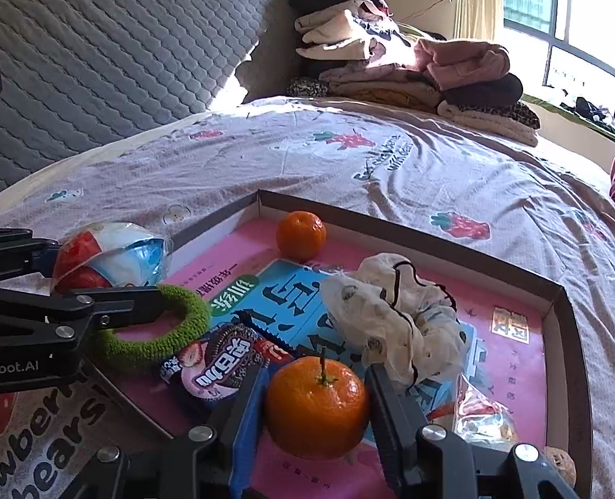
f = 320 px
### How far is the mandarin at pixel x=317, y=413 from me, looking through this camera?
8.9cm

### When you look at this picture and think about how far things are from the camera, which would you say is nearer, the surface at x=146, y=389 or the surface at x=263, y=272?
The surface at x=146, y=389

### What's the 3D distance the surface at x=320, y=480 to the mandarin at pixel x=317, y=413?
5.6cm

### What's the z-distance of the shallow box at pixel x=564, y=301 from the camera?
18.7cm

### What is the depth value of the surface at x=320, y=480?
11.3cm

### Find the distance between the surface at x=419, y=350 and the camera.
13.2cm

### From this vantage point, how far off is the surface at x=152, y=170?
43.5cm

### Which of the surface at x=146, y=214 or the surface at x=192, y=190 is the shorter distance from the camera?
The surface at x=146, y=214

